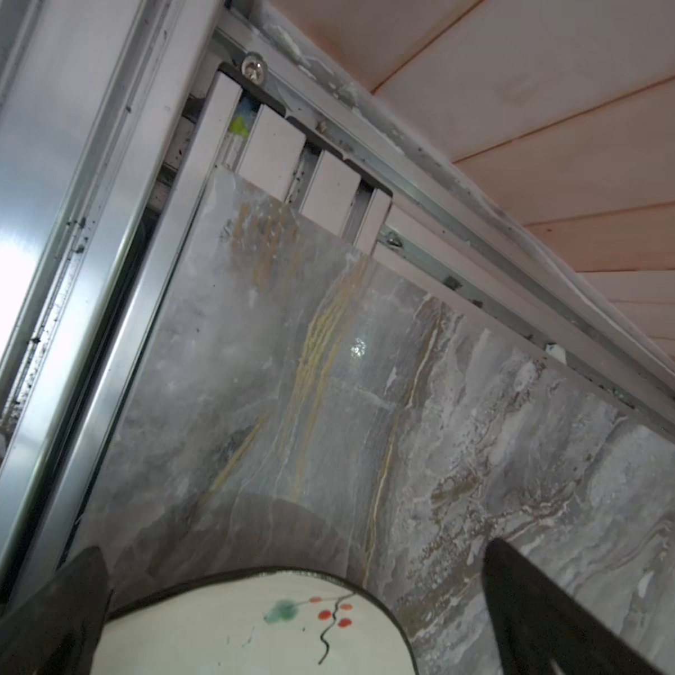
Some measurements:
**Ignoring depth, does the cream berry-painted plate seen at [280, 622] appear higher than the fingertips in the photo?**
no

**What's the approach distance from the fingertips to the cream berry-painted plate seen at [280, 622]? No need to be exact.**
0.02 m

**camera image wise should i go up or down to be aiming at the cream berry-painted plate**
down

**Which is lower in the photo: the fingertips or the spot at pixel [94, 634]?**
the spot at pixel [94, 634]

